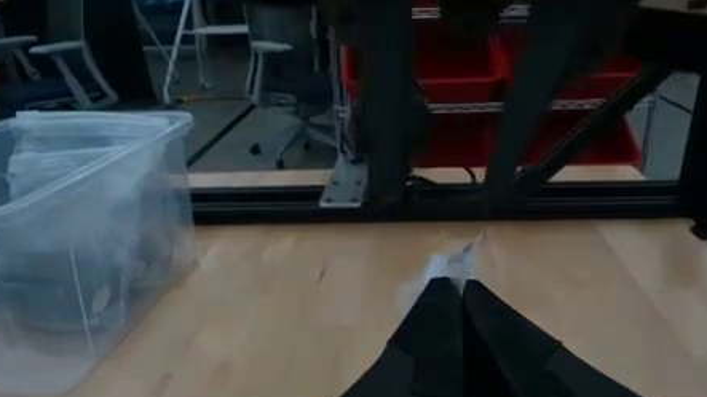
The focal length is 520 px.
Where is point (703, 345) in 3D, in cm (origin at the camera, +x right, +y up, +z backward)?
(27.2, -11.4, -36.7)

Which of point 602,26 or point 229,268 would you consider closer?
point 602,26

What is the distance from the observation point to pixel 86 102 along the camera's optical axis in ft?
10.16

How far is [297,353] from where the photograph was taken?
0.41m

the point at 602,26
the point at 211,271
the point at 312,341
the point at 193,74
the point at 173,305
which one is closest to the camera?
the point at 602,26

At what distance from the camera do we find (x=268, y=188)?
0.68 metres

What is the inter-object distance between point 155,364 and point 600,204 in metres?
0.48

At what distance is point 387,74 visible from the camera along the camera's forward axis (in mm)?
145

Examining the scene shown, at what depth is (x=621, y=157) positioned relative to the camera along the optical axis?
1.82 metres

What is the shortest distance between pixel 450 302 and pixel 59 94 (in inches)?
136.86

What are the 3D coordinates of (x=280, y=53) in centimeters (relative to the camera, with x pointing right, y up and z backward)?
(-41.7, 84.5, -310.8)

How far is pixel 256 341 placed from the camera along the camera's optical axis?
424 millimetres

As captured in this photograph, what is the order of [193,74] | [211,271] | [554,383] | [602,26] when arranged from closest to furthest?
1. [554,383]
2. [602,26]
3. [211,271]
4. [193,74]

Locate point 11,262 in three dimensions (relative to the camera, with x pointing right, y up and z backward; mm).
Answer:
(-218, -41, -356)

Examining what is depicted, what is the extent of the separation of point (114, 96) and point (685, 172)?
10.777ft

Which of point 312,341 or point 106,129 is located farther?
point 106,129

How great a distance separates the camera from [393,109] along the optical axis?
14.4cm

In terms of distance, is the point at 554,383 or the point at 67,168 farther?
the point at 67,168

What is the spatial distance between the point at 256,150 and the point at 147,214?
3.10 meters

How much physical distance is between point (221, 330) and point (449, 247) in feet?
0.79

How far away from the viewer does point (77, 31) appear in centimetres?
306.2

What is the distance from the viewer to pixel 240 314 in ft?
1.51

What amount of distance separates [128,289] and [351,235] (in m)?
0.23
